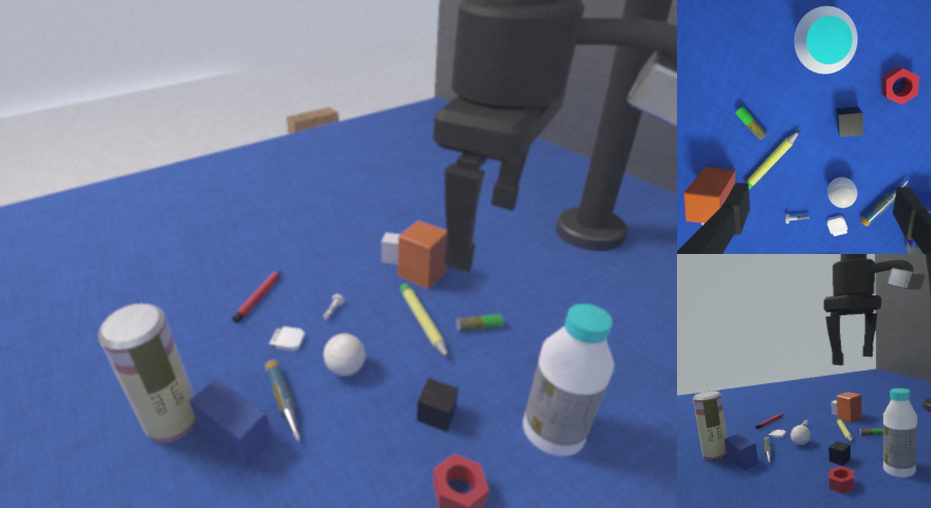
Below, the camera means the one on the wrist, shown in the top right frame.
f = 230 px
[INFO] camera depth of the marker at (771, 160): 12.7 inches
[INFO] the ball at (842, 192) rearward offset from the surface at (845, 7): 1.7 inches
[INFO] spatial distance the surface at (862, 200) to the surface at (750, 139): 7.9 inches
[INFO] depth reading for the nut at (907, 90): 11.2 inches
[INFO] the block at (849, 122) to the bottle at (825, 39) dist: 5.9 inches
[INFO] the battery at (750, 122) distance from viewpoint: 12.0 inches
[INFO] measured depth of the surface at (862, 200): 14.1 inches
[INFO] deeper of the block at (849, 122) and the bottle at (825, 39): the block
